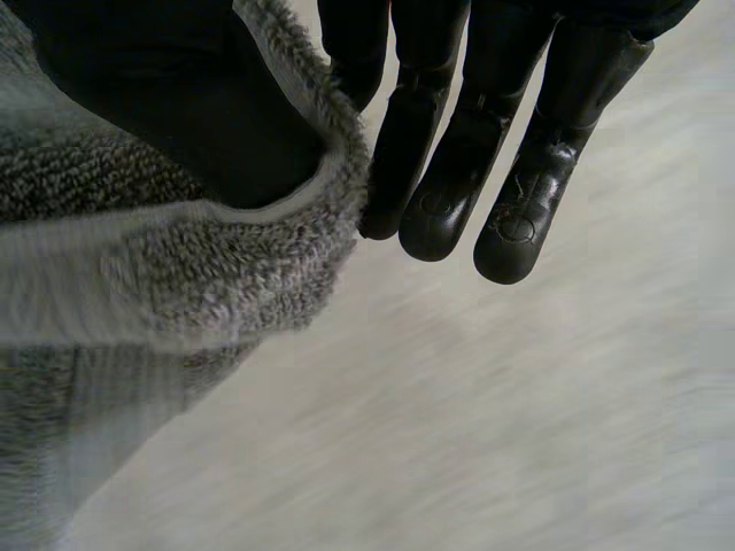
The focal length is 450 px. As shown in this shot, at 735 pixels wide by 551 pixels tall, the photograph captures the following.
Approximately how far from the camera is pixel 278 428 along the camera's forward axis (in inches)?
20.62

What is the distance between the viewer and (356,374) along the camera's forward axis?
547 mm

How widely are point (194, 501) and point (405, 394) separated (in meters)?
0.266

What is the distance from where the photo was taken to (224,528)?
496 millimetres

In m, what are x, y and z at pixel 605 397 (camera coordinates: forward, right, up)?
(0.578, 0.311, -0.162)

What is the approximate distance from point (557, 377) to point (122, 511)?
0.532m

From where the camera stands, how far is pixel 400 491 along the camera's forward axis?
0.528m

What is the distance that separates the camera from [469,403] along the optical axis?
1.826ft

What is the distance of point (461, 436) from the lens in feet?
1.799

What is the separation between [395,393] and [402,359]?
41 millimetres

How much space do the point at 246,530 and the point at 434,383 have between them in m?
0.270

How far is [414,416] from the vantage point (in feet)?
1.792

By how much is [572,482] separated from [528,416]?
9.6cm

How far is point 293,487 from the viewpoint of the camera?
1.685ft

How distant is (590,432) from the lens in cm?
56.8

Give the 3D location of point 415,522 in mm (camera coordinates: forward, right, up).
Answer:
(522, 60, -292)

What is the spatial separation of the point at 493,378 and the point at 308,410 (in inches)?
9.11

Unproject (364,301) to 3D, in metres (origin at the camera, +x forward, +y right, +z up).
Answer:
(0.564, 0.001, -0.037)
